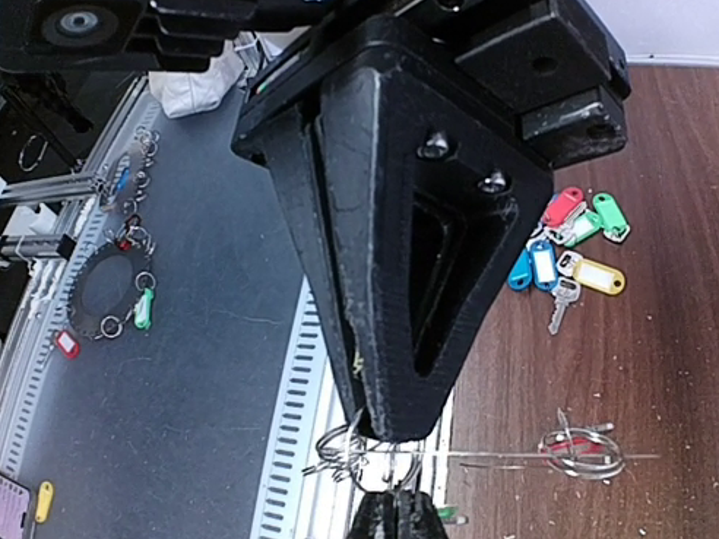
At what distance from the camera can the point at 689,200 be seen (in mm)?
404

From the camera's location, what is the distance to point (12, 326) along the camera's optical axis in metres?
0.591

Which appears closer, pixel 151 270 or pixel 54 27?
pixel 54 27

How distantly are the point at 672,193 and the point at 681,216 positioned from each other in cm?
2.8

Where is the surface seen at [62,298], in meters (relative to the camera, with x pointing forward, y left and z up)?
(0.579, 0.395, -0.043)

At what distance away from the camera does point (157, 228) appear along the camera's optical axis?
22.90 inches

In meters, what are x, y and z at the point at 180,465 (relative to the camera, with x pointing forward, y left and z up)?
(0.423, 0.169, -0.184)

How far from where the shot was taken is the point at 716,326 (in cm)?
34.4

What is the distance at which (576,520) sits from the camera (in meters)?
0.313

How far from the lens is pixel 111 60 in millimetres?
86

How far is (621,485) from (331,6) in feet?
1.213

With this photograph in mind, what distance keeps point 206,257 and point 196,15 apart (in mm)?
481

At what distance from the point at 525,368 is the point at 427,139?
1.076 feet

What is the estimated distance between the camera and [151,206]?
0.605m

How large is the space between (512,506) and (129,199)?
0.584m

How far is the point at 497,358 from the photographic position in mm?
395

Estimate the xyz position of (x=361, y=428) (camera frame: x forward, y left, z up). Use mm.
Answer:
(103, 0, -34)

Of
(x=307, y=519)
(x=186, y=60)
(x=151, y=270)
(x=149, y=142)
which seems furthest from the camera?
(x=149, y=142)

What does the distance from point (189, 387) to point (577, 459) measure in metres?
0.356

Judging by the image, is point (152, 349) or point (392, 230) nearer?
point (392, 230)

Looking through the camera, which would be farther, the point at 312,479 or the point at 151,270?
the point at 151,270

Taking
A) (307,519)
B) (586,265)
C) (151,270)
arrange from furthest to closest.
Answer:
(151,270) → (586,265) → (307,519)

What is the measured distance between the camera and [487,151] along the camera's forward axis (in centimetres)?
10.7
